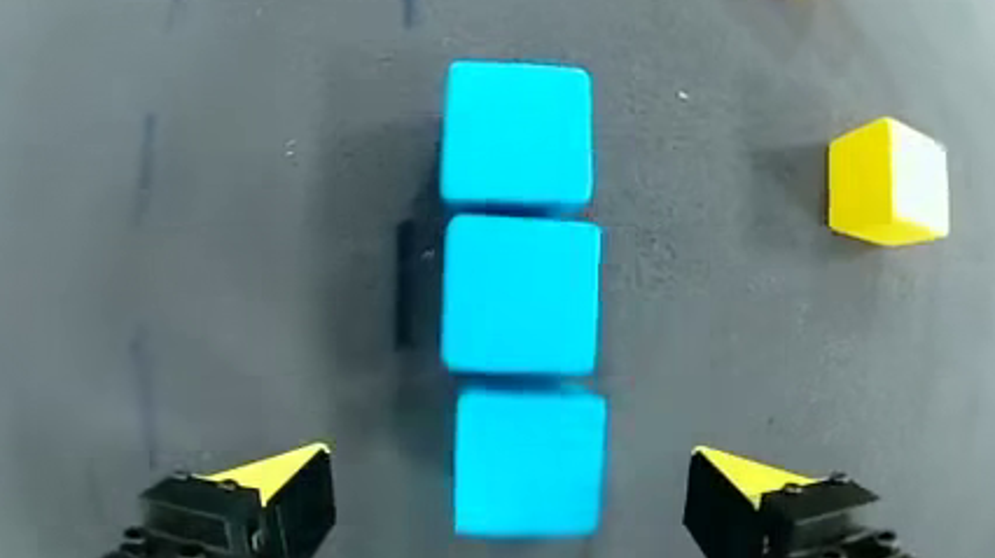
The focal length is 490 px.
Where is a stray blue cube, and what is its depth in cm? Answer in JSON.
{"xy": [519, 274], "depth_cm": 9.5}
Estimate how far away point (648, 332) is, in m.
0.13
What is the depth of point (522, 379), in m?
0.10
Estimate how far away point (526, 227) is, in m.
0.10
